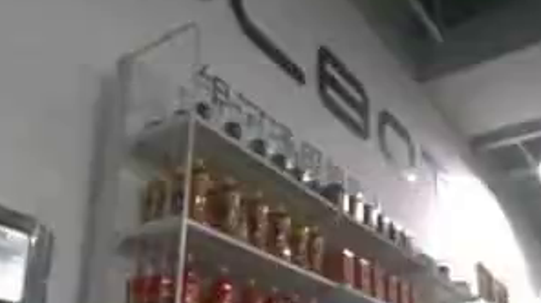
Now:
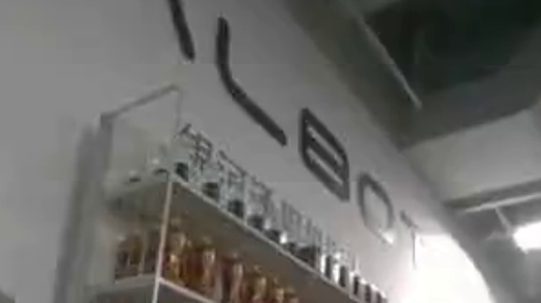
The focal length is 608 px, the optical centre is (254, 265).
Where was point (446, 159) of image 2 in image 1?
[468, 93]
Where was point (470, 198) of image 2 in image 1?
[492, 132]
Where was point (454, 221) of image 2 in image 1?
[475, 157]
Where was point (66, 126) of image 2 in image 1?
[84, 71]
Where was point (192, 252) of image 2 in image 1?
[217, 193]
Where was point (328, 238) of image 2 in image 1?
[349, 177]
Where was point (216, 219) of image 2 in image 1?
[239, 159]
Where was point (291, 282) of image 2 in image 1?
[315, 221]
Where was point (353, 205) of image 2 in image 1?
[374, 143]
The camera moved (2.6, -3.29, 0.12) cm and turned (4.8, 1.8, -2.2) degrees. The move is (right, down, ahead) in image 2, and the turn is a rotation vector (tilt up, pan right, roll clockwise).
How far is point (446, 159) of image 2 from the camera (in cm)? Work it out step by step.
In image 1: (468, 93)
Lens distortion: small
With the camera's turn undone = (468, 93) rotated by (-4.8, -1.8, 2.2) degrees = (448, 156)
Shift in y = 156 - 159 = -3 px, too small to triangulate
Depth ≈ 501.0 cm
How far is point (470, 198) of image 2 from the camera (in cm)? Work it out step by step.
In image 1: (492, 132)
Lens distortion: small
With the camera's turn undone = (492, 132) rotated by (-4.8, -1.8, 2.2) degrees = (471, 194)
Shift in y = 194 - 198 = -4 px, too small to triangulate
Depth ≈ 560.9 cm
